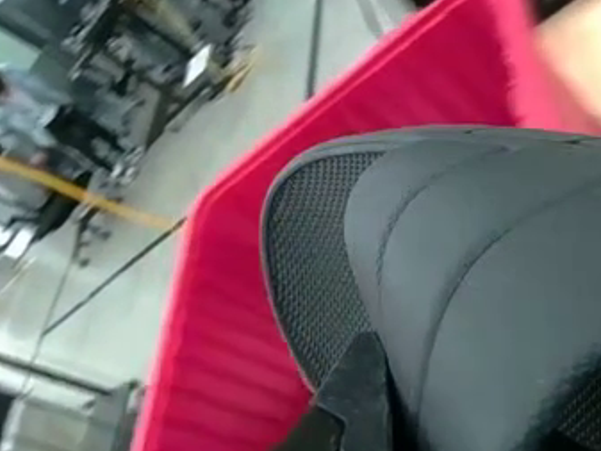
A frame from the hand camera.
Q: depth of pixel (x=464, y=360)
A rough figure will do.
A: About 3 inches
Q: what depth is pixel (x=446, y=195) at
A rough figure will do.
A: About 4 inches
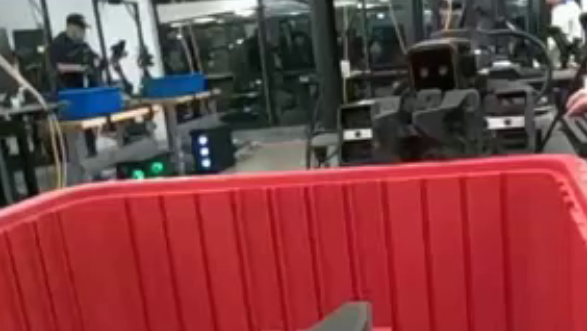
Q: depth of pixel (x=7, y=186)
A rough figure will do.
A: About 186 inches
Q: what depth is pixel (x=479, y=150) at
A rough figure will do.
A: About 23 inches
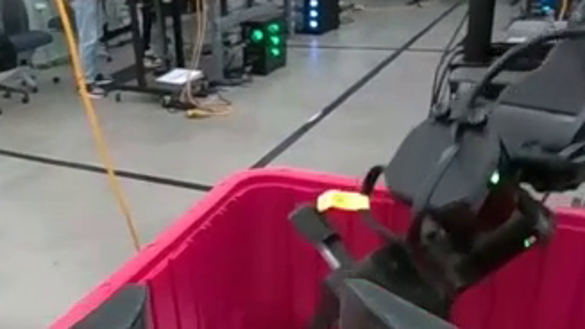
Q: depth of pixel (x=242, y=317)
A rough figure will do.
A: About 24 inches
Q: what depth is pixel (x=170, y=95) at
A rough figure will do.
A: About 181 inches
